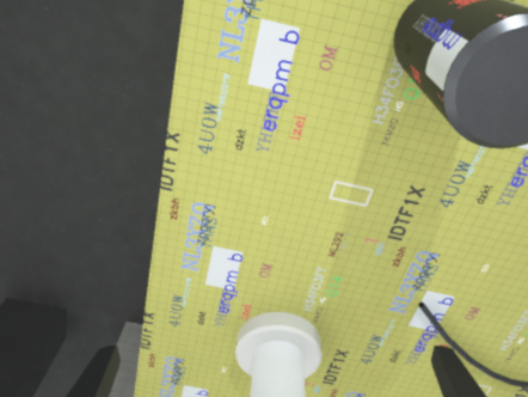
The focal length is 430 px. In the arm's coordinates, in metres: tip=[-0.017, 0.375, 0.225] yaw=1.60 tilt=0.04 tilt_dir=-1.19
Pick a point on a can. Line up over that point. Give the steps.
Can: pixel (492, 65)
Going straight down, the gripper lands at: (284, 97)
Gap right in the picture ≈ 0.096 m
Gap up in the picture ≈ 0.058 m
Picture right, in the arm's axes = (cos(yaw), sin(yaw)) = (cos(1.60), sin(1.60)) = (-0.029, 1.000)
Picture up, in the arm's axes = (-sin(yaw), cos(yaw)) = (-1.000, -0.029)
Move = gap right × picture right + gap up × picture up = 0.096 × (-0.029, 1.000) + 0.058 × (-1.000, -0.029) = (-0.061, 0.094) m
Goal = tip + move = (-0.017, 0.375) + (-0.061, 0.094) = (-0.078, 0.469) m
Distance to move = √((-0.061)² + 0.094²) = 0.112 m
Lined up to begin with (within 0.02 m)? 0.112 ≥ 0.02, so no
